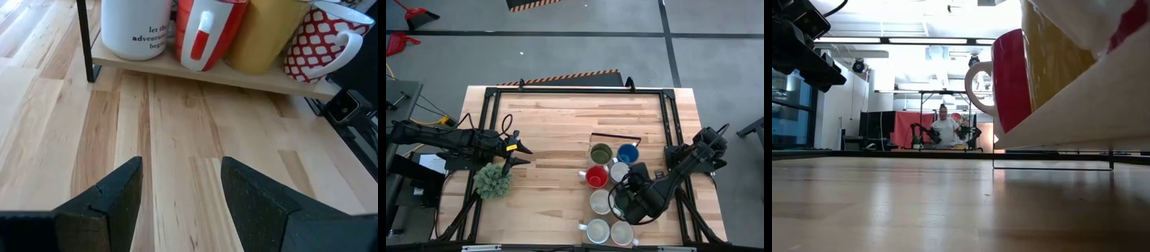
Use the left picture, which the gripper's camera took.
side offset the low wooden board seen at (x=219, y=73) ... right by 8 cm
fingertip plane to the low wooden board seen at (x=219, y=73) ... 27 cm
